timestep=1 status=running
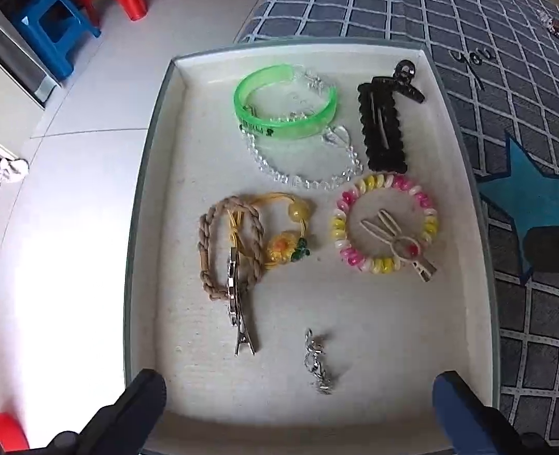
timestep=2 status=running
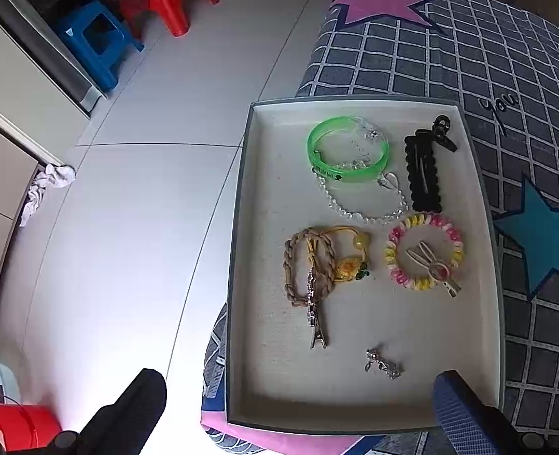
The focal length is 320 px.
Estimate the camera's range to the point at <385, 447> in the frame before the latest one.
13.7 centimetres.
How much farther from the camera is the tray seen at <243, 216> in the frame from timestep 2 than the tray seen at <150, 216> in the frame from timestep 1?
7.1 centimetres.
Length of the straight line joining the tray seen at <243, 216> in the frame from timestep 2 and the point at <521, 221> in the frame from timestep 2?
26.3 centimetres.
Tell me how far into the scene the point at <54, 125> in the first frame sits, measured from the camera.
105.9 centimetres.
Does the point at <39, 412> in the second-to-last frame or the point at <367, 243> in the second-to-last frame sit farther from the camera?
The point at <39, 412> in the second-to-last frame.
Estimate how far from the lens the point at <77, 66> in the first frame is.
118.4 centimetres.
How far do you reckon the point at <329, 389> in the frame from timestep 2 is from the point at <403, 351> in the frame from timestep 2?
6.5 centimetres.
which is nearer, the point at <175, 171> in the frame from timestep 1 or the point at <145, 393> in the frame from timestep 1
The point at <145, 393> in the frame from timestep 1.
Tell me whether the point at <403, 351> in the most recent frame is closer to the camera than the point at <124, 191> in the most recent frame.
Yes.
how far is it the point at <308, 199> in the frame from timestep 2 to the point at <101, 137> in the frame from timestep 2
129.3 centimetres.
